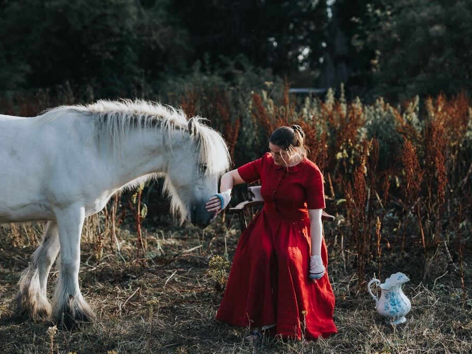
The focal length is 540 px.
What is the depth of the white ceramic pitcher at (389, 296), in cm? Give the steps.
Opposite edges: (393, 273), (393, 325)
Real span ≈ 34.7 cm
Span in the image = 325 - 273 = 52 px
Depth = focal length * real span / span in the image = 540 * 34.7 / 52 = 360.3 cm
